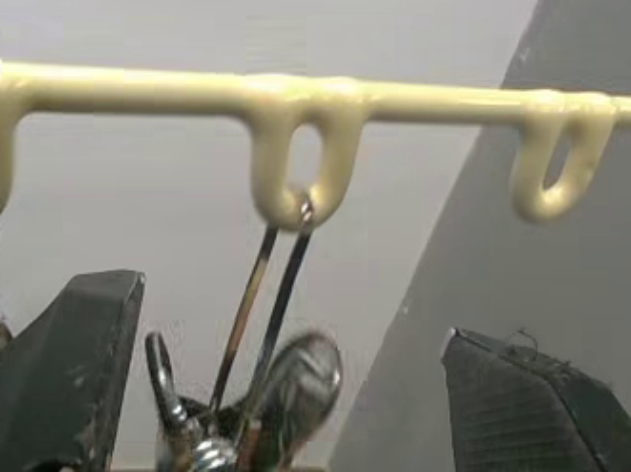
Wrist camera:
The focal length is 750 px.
Comparing how far the surface at (166, 78) and the surface at (61, 421) are from the camera, the nearer is the surface at (61, 421).
Comparing the surface at (553, 134) and the surface at (6, 457), the smaller distance from the camera belongs to the surface at (6, 457).
The distance from the camera to the surface at (549, 4) is 92cm.
In the real scene, the surface at (6, 457) and the surface at (166, 78) are separated by 6cm, point to point.
From the viewpoint of this photo, the surface at (584, 122) is 11cm away.
The surface at (115, 396) is at a depth of 8cm.
